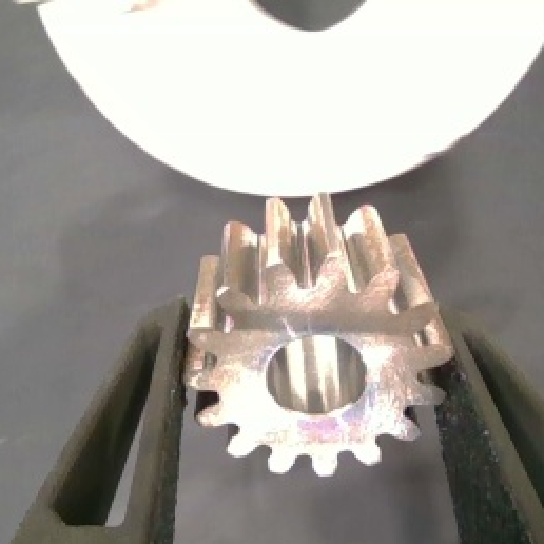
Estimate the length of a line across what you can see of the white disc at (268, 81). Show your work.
True span ~ 12.3 cm
Opposite edges: (79, 81), (517, 81)
Span in pixels = 517 - 79 = 438 px
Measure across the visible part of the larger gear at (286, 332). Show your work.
True span ~ 3.9 cm
Opposite edges: (191, 324), (449, 347)
Span in pixels = sqrt((449 - 191)**2 + (347 - 324)**2) = 259 px
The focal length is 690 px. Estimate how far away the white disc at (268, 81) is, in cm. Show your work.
Distance from the camera = focal length * true span / span in pixels = 690 * 12.3 / 438 = 19.4 cm
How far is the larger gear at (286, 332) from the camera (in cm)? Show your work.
Distance from the camera = focal length * true span / span in pixels = 690 * 3.9 / 259 = 10.4 cm
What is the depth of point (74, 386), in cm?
22.9
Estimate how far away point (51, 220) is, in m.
0.205
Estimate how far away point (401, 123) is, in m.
0.197
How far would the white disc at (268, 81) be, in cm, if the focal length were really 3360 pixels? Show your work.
Distance from the camera = focal length * true span / span in pixels = 3360 * 12.3 / 438 = 94.4 cm
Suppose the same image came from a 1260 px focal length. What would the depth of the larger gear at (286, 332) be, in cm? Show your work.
Distance from the camera = focal length * true span / span in pixels = 1260 * 3.9 / 259 = 19.0 cm
